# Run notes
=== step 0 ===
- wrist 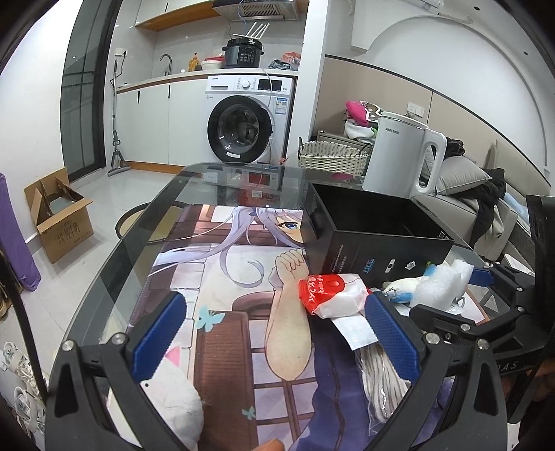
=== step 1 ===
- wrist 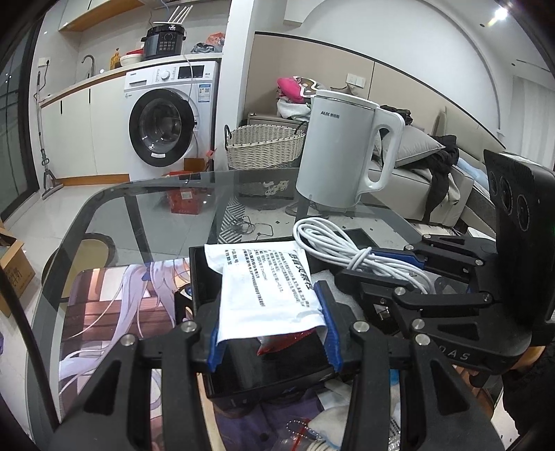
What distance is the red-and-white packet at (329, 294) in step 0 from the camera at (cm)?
16 centimeters
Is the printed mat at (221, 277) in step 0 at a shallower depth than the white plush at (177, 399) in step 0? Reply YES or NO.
NO
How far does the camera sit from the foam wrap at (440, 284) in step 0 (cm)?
13 centimeters
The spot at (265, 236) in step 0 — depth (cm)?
29 centimeters
